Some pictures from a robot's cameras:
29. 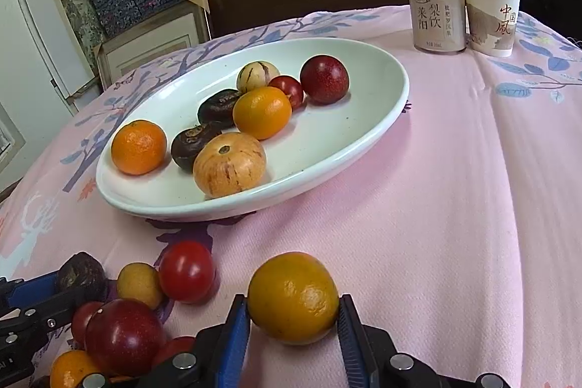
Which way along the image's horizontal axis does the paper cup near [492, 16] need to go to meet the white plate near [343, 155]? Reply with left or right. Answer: left
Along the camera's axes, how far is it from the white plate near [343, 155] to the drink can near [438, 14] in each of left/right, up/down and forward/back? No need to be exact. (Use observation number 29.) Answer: right by 5in, then up by 7in, then forward by 4in
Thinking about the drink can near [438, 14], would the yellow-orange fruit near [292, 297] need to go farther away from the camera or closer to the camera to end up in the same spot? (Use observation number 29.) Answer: farther
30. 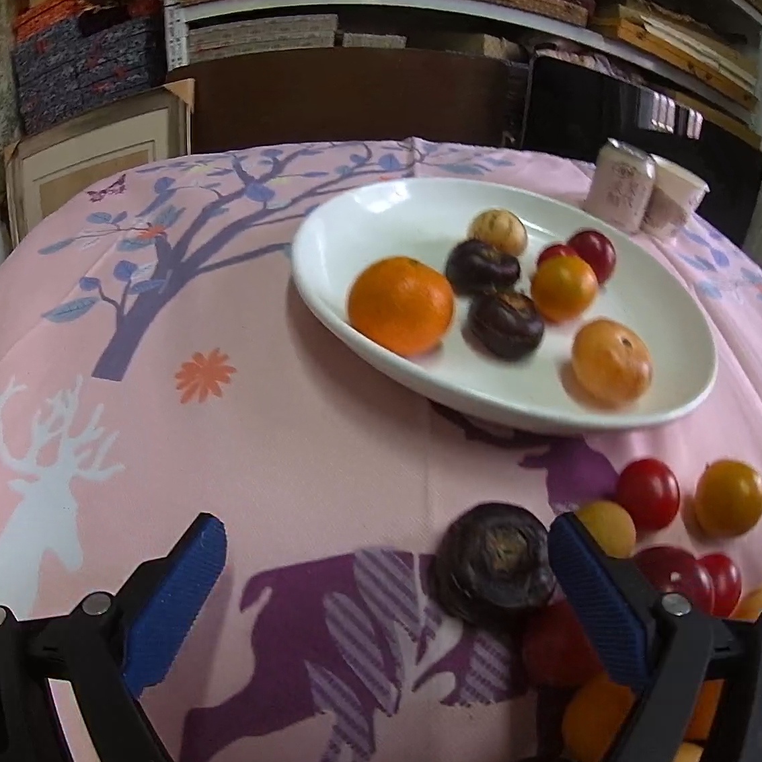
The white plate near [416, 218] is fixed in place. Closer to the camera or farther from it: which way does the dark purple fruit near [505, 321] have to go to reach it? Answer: farther
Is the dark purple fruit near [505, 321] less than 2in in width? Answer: yes
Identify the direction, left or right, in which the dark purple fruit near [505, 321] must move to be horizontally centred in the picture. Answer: left
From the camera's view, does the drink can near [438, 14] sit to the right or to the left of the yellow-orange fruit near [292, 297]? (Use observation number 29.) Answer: right
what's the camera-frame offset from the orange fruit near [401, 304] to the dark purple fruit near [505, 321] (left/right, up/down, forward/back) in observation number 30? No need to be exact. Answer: right by 2in, then down by 0in, then forward by 1in
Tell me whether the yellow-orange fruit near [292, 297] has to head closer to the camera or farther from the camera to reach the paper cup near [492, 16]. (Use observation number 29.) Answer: farther
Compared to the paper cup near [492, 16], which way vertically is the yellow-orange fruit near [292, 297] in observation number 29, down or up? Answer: down
